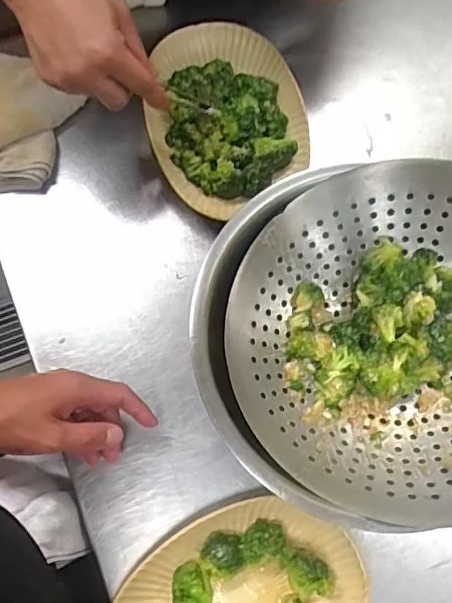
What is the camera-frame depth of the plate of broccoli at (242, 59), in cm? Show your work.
Opposite edges: (224, 21), (224, 222)
Real size across the view ≈ 21.3 cm
Apparent size = 222 - 21 = 201 px
Focal length ≈ 530 px
Distance = focal length * real size / apparent size = 530 * 21.3 / 201 = 56.2 cm
